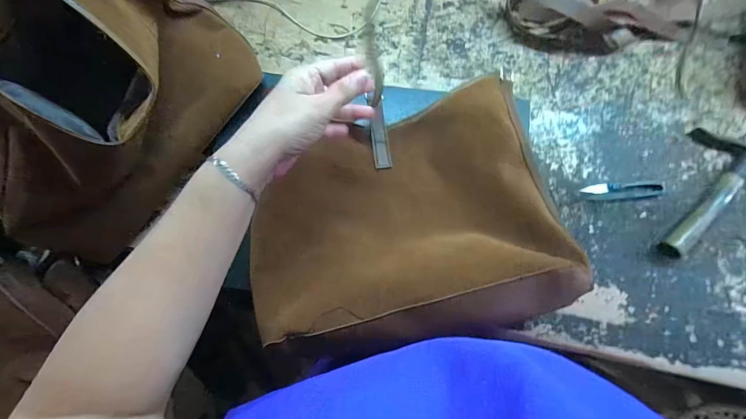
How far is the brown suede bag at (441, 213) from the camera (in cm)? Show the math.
Edge pixels: (252, 299), (542, 183)
True size across the view ~ 32.9 cm
Size in pixels = sqrt((542 - 252)**2 + (299 - 183)**2) = 312 px
Focal length ~ 350 px
Depth = focal length * true size / size in pixels = 350 * 32.9 / 312 = 36.9 cm
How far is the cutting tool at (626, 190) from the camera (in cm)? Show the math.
Edge pixels: (578, 193), (664, 189)
True size across the view ~ 11.2 cm
Size in pixels = sqrt((664 - 578)**2 + (193 - 189)**2) = 86 px
Depth = focal length * true size / size in pixels = 350 * 11.2 / 86 = 45.6 cm
